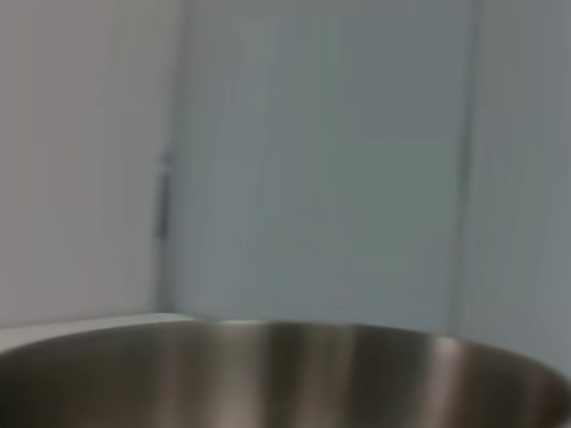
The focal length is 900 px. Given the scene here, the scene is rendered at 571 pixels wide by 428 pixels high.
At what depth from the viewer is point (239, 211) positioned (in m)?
0.95

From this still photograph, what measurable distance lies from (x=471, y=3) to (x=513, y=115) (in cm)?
10.0

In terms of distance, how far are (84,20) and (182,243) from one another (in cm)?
27.1

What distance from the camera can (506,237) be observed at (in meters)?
0.71

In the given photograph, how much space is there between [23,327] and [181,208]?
0.21m

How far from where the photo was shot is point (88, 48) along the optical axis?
2.980 feet

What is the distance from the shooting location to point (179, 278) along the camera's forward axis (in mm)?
1038

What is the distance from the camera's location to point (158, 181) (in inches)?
38.62

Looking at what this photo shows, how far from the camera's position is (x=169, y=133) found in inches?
38.58

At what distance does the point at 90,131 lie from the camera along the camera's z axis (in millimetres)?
924

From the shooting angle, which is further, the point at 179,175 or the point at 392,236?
the point at 179,175

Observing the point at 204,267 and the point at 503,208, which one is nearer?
the point at 503,208

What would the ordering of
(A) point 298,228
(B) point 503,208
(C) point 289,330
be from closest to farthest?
(C) point 289,330, (B) point 503,208, (A) point 298,228

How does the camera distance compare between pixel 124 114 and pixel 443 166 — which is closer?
pixel 443 166

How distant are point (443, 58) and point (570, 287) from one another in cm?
21.7

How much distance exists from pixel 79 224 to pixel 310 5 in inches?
12.57

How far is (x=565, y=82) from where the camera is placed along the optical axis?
658mm

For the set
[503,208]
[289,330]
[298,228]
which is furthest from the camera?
[298,228]

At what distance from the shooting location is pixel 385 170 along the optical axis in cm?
79.6

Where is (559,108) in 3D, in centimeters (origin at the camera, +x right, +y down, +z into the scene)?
(20.6, -8.0, 66.3)

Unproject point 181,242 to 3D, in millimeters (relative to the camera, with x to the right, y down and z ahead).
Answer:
(-117, 32, 1035)

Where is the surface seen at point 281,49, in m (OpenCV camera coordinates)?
(-0.005, -0.162, 0.891)

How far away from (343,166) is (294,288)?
0.14 m
